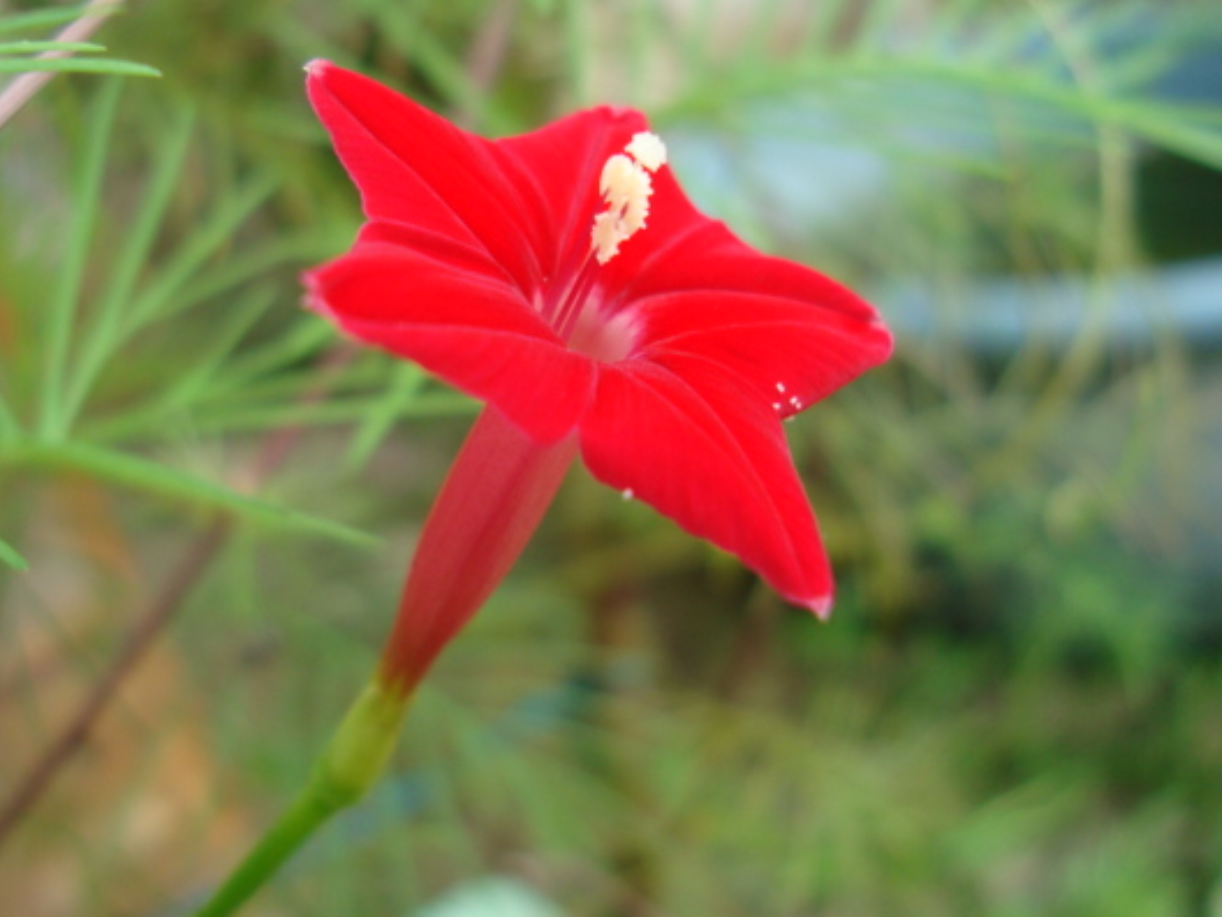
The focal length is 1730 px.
So how far away from us is the thin needle-like leaf at column 75, row 262 in this picture? Use a full sentence.
From the lens, the thin needle-like leaf at column 75, row 262 is about 6.9 centimetres away.
How long is the thin needle-like leaf at column 75, row 262 from one end to the other? Use a full sentence.
The true length of the thin needle-like leaf at column 75, row 262, not its pixel size, is 1.4 centimetres.
How far does the flower center at column 609, row 237 lie from the point of view of this shot? Use a full sentence.
The estimated depth of the flower center at column 609, row 237 from the camera is 5.5 centimetres.
How far is the flower center at column 609, row 237 to the thin needle-like leaf at column 75, row 262? Use a full sentence.
Measured point to point, the flower center at column 609, row 237 and the thin needle-like leaf at column 75, row 262 are 2.4 centimetres apart.
